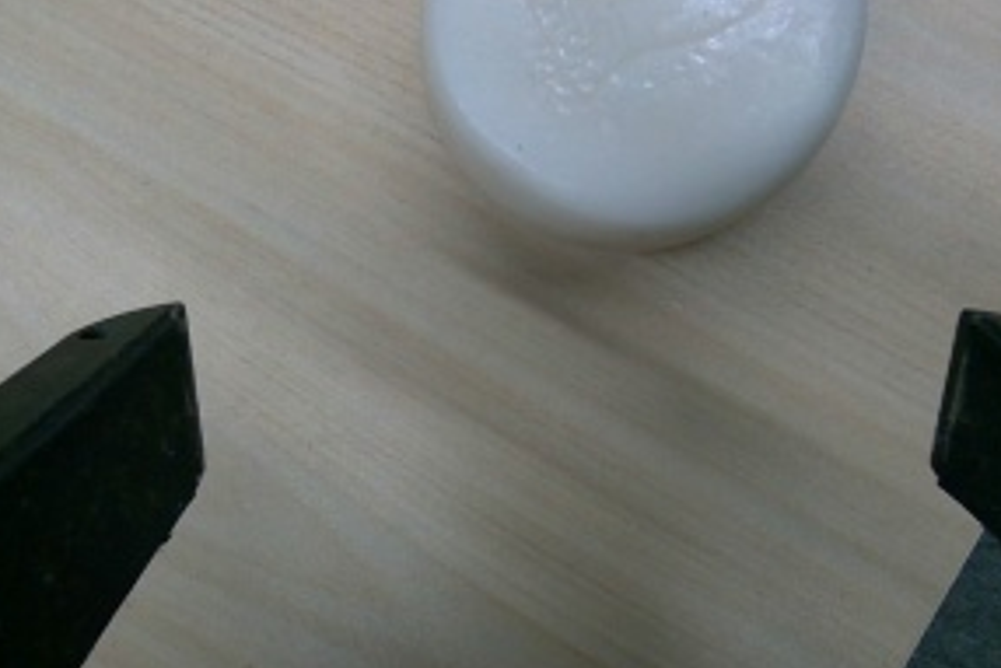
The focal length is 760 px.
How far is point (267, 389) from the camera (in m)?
0.15
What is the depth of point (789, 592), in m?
0.14
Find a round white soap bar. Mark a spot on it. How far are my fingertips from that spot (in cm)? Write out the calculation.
Where the fingertips would meet: pixel (559, 327), depth ≈ 11.2 cm
Round white soap bar: pixel (645, 12), depth ≈ 10.4 cm
Forward = object depth - fingertip depth = 10.4 - 11.2 = -0.8 cm
Right of the fingertips ≈ 1.1 cm
Down from the fingertips ≈ -4.4 cm
Distance = √(forward² + right² + down²) = √((-0.8)² + 1.1² + (-4.4)²) = 4.6 cm
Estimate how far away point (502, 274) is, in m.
0.14
